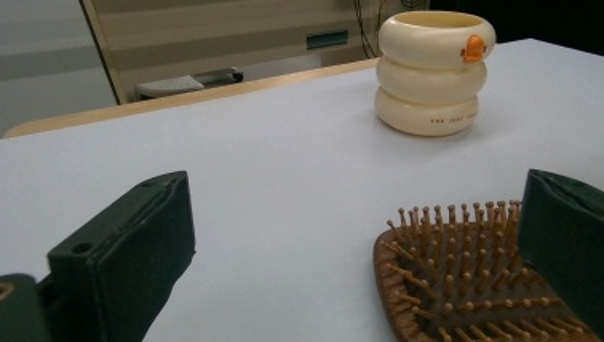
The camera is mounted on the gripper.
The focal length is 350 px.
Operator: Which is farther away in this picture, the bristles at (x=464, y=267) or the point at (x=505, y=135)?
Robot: The point at (x=505, y=135) is the more distant one.
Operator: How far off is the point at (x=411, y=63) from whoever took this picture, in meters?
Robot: Around 0.291m.
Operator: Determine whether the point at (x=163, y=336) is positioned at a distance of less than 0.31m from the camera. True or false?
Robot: true
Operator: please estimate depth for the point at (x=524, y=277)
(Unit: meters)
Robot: The depth is 0.173m.
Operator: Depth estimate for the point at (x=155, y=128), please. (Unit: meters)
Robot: I'd estimate 0.370m.
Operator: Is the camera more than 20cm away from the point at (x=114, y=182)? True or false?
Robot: true
